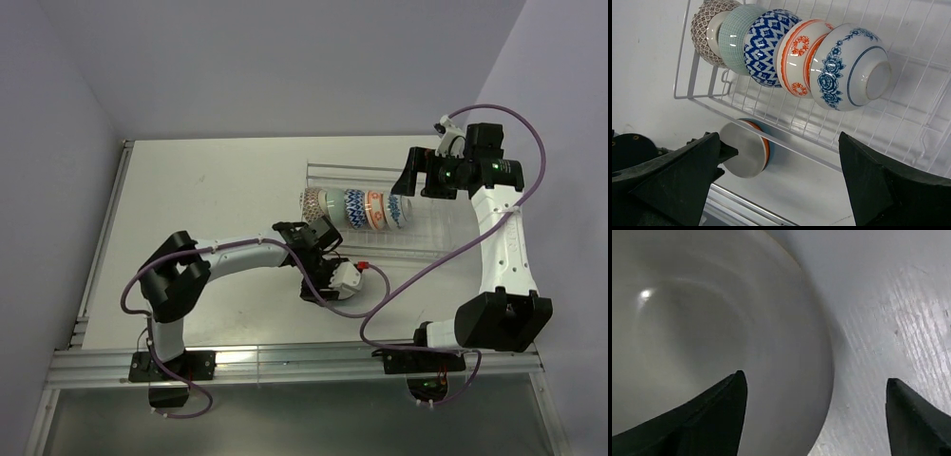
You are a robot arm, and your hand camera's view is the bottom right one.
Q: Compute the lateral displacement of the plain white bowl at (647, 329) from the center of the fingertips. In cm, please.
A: left by 6.9 cm
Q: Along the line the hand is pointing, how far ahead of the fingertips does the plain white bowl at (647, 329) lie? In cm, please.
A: 2.0 cm
